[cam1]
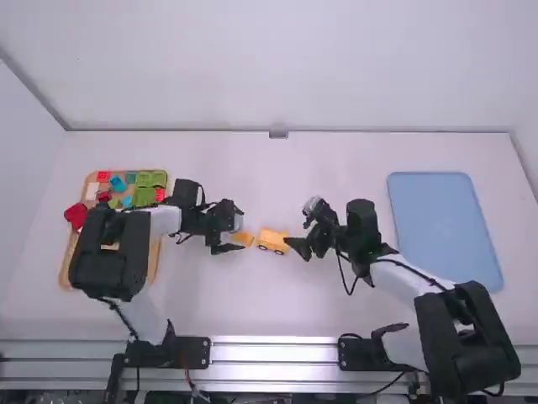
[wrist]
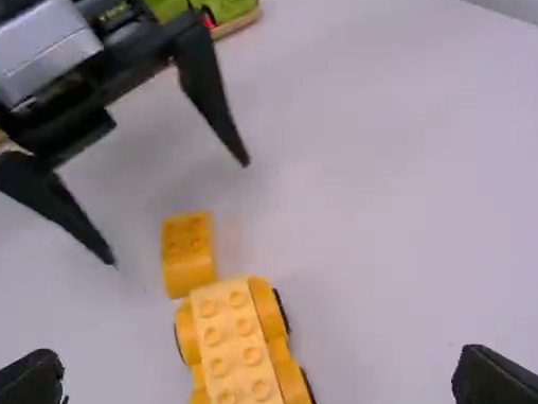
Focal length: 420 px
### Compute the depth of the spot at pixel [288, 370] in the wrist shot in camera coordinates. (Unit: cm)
19.1

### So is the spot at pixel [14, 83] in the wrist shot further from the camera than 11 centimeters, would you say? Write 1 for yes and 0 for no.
1

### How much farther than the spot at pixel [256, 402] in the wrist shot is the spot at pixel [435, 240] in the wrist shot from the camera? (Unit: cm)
9.2

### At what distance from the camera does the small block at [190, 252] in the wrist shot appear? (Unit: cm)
26.0

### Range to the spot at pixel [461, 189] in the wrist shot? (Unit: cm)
29.4

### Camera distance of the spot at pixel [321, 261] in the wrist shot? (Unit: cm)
26.9

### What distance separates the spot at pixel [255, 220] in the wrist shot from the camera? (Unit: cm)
29.8

